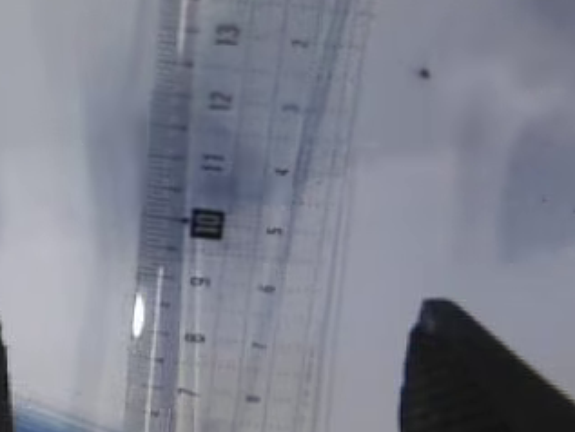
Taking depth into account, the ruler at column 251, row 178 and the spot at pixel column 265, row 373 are 37 mm apart.
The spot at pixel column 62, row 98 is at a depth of 134 mm.
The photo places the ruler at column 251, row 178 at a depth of 140 mm.
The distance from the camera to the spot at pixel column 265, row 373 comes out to 157 mm.
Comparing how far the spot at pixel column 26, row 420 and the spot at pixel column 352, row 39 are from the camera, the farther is the spot at pixel column 26, row 420.
